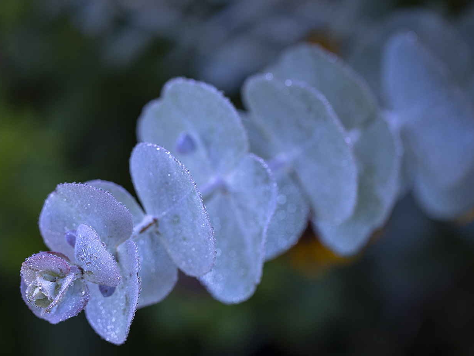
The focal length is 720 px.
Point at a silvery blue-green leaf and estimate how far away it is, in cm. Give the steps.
Position in the image: (239, 230)
Endpoints: (227, 302), (253, 154)
Span in pixels = sqrt((253 - 227)^2 + (302 - 154)^2) = 150 px
Actual span ≈ 3.7 cm
Distance from the camera = focal length * actual span / span in pixels = 720 * 3.7 / 150 = 17.8 cm
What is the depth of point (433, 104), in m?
0.218
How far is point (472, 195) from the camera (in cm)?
24.6
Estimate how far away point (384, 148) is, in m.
0.204
